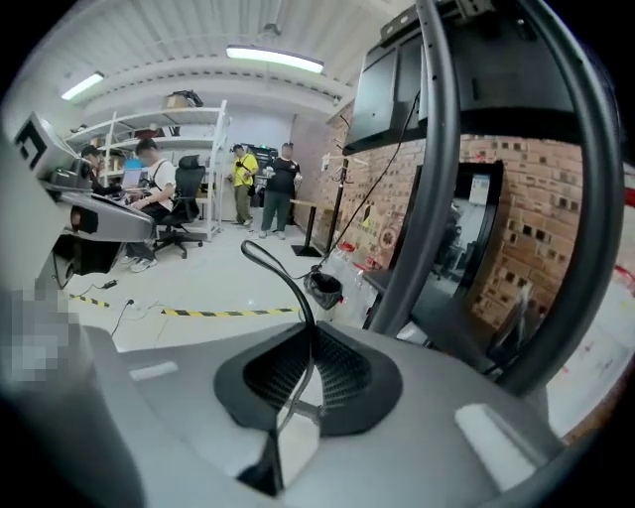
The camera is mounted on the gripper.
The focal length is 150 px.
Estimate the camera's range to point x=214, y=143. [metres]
1.44
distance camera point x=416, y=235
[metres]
0.19
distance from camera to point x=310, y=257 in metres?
2.08
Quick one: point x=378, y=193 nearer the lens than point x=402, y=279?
No
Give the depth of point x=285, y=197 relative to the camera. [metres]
2.34
